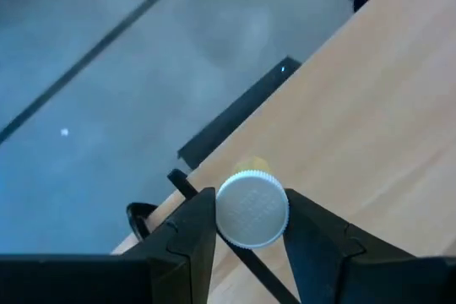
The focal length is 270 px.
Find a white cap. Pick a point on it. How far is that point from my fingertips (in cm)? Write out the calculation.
Where the fingertips would meet: pixel (253, 202), depth ~ 11.0 cm
White cap: pixel (252, 208), depth ~ 9.5 cm
Forward = object depth - fingertip depth = 9.5 - 11.0 = -1.5 cm
Right of the fingertips ~ -0.2 cm
Down from the fingertips ~ 0.0 cm
Distance = sqrt(forward**2 + right**2 + down**2) = sqrt((-1.5)**2 + (-0.2)**2 + 0.0**2) = 1.5 cm
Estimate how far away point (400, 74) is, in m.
0.25
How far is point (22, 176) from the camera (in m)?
1.46
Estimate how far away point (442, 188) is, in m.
0.23
